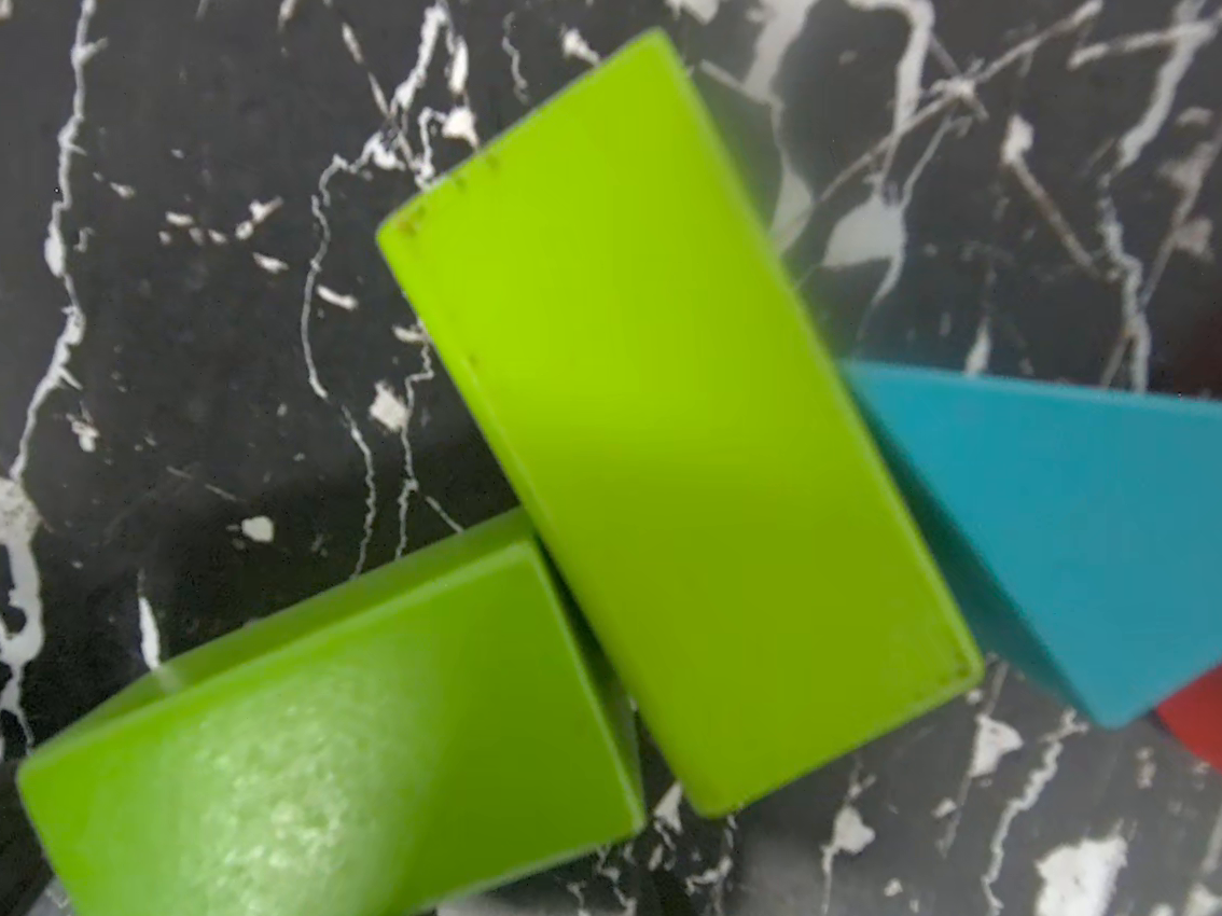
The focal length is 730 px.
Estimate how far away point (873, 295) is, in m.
0.091
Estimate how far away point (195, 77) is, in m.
0.094
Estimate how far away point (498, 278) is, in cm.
6.5
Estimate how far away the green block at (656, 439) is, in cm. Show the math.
Physical size ≈ 3.0 cm
Endpoints: (527, 508), (824, 351)
Size in pixels = sqrt((824 - 527)^2 + (508 - 351)^2) = 336 px
Distance from the camera = focal length * physical size / size in pixels = 730 * 3.0 / 336 = 6.5 cm
